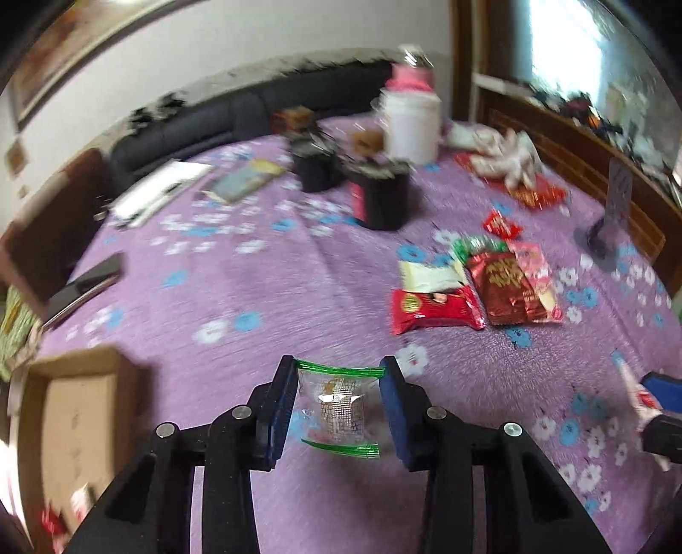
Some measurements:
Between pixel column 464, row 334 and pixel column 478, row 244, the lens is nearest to pixel column 464, row 334.
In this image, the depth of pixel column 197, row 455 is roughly six centimetres.
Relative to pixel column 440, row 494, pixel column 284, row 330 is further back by fourteen centimetres.
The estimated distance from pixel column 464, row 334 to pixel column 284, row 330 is thirteen centimetres.
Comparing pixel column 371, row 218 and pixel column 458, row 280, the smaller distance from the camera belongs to pixel column 458, row 280.
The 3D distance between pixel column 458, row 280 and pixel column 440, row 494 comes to seventeen centimetres.
